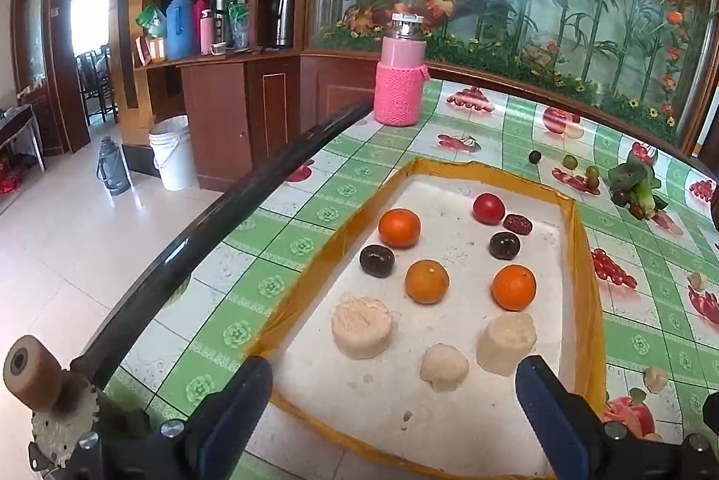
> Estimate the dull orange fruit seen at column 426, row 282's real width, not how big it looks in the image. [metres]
0.032 m
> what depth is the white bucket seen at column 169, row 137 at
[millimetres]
1375 mm
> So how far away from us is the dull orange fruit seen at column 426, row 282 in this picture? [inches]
9.1 in
